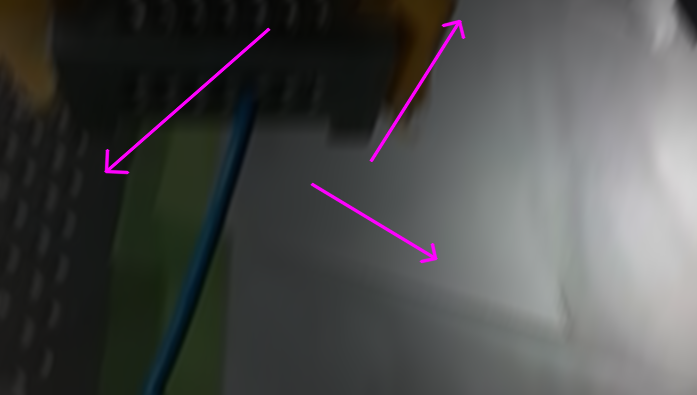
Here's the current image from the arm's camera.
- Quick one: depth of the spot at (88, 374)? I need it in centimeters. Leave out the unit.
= 36.7
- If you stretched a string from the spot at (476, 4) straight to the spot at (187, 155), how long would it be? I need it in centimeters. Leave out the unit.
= 23.4
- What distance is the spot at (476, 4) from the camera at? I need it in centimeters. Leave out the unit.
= 58.5
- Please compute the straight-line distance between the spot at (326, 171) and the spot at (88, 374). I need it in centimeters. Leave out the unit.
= 15.7
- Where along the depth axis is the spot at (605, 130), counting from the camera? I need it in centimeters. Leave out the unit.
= 58.3
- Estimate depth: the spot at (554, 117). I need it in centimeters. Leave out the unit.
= 56.7
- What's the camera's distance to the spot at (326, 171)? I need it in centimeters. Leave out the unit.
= 46.6
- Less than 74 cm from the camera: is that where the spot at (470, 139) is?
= Yes.
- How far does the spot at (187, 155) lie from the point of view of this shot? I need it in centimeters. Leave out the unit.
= 43.0
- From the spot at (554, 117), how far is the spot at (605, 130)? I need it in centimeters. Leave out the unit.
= 3.6
